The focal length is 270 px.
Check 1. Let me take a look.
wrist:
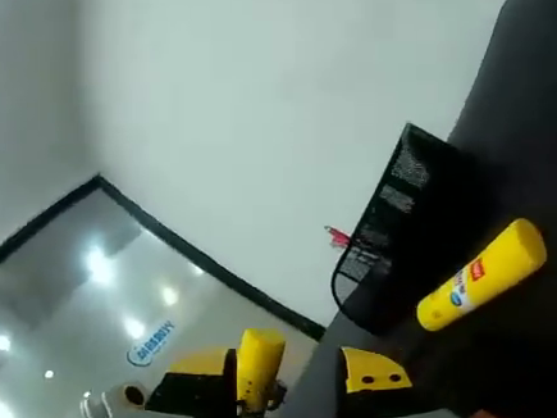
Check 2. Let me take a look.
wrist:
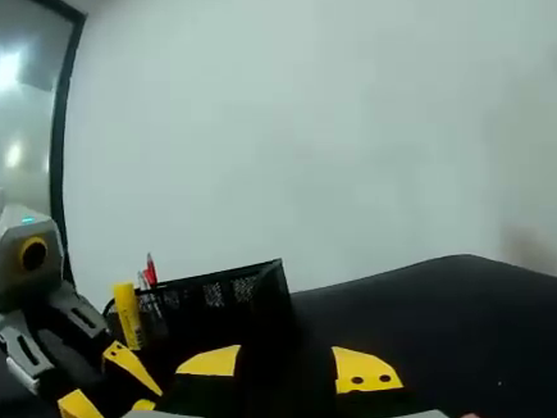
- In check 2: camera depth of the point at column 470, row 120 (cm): 50.6
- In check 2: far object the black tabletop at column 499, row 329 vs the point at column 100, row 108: point at column 100, row 108
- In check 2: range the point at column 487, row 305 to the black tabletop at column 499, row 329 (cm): 5.9
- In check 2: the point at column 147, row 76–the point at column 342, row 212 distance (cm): 74.7
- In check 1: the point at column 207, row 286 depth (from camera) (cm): 112.7
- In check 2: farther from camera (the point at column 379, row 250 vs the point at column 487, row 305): point at column 379, row 250
